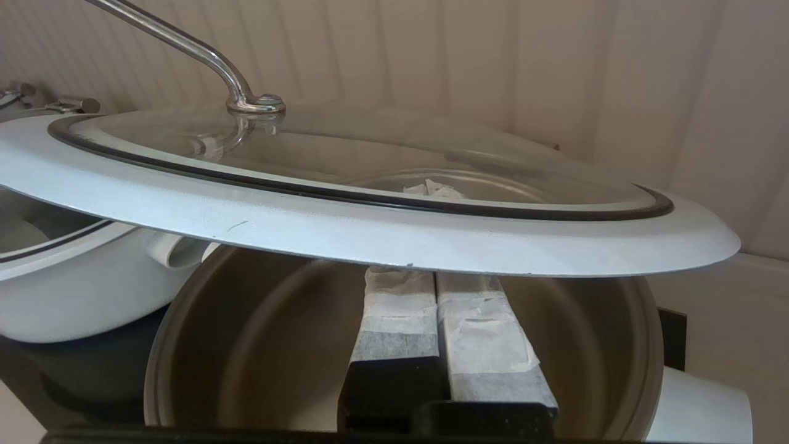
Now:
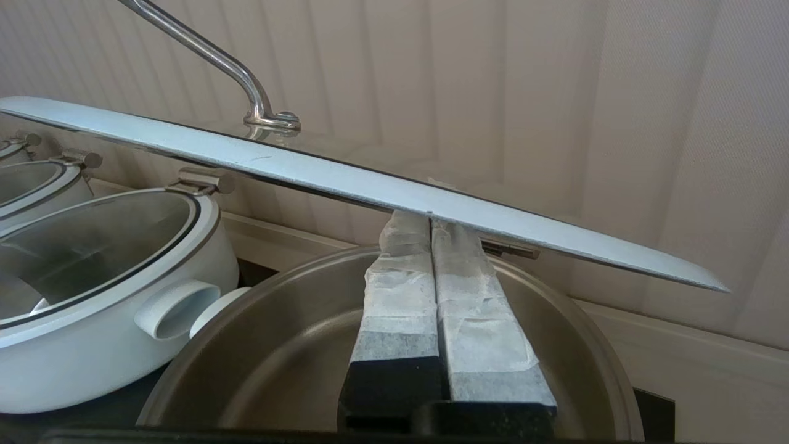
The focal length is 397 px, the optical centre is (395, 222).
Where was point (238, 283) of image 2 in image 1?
hidden
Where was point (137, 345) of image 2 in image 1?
[150, 276]
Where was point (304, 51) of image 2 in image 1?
out of view
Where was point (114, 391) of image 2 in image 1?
[127, 324]
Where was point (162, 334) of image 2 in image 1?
[175, 263]
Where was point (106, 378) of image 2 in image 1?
[119, 311]
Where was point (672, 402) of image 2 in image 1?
[684, 317]
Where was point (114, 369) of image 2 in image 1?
[125, 302]
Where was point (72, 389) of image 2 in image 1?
[86, 321]
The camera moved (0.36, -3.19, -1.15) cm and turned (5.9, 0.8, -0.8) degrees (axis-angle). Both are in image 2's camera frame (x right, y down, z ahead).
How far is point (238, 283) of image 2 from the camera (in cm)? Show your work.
Match in image 1: hidden, so can't triangulate
Depth ≈ 55.7 cm
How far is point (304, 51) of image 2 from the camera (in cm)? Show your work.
Match in image 1: out of view, so can't triangulate
Depth ≈ 45.8 cm
